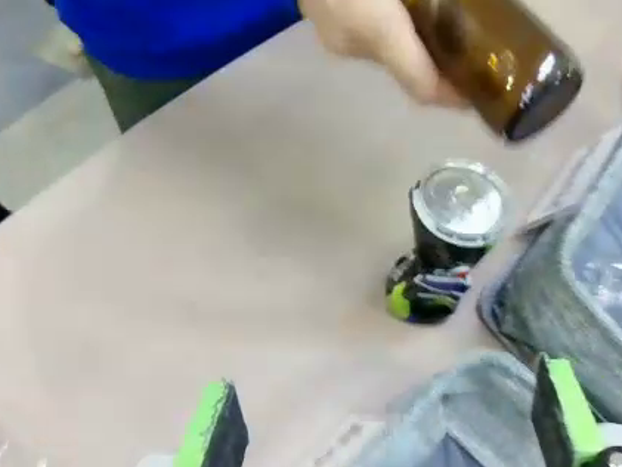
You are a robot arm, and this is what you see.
- Estimate the camera's range to the point at x=370, y=269. Give it in centimetres.
- 40.8 cm
- If you measured straight from the point at x=3, y=33 to the dark can at pixel x=446, y=241 with a ruler, what would you get (centimetres)?
- 221.6 cm
- what is distance of the point at x=513, y=250 to the camera
Give it in centimetres.
- 42.3 cm
- how far is the point at x=513, y=250 from the point at x=370, y=269 in real life
Give it in centimetres.
- 12.4 cm
